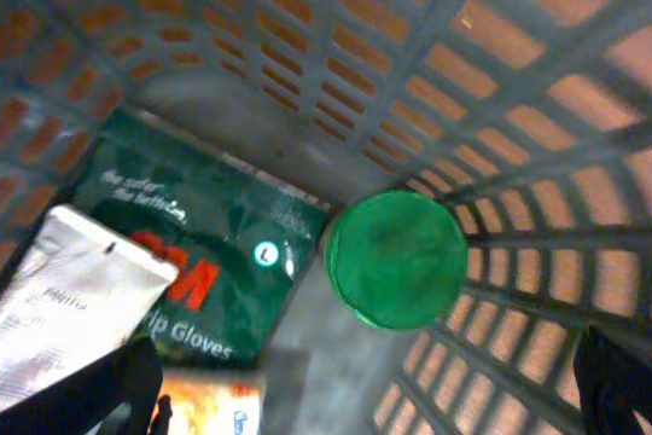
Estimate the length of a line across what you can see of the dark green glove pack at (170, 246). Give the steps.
Actual size ≈ 13.5 cm
Edge pixels: (72, 197), (283, 303)
Size in pixels = √((283 − 72)² + (303 − 197)²) = 236 px
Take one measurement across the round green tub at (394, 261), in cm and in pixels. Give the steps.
Actual size ≈ 6.8 cm
Edge pixels: (337, 294), (459, 228)
Size in pixels = √((459 − 337)² + (294 − 228)²) = 139 px
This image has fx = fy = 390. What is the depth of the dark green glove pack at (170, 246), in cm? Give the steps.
Distance = focal length × actual size / size in pixels = 390 × 13.5 / 236 = 22.3 cm
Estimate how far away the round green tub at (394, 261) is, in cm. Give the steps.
Distance = focal length × actual size / size in pixels = 390 × 6.8 / 139 = 19.1 cm
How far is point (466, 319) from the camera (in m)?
0.22
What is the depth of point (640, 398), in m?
0.07
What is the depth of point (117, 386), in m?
0.08
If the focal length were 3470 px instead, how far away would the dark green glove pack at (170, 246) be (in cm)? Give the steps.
Distance = focal length × actual size / size in pixels = 3470 × 13.5 / 236 = 198.5 cm
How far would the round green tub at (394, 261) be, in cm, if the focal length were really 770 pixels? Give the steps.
Distance = focal length × actual size / size in pixels = 770 × 6.8 / 139 = 37.7 cm
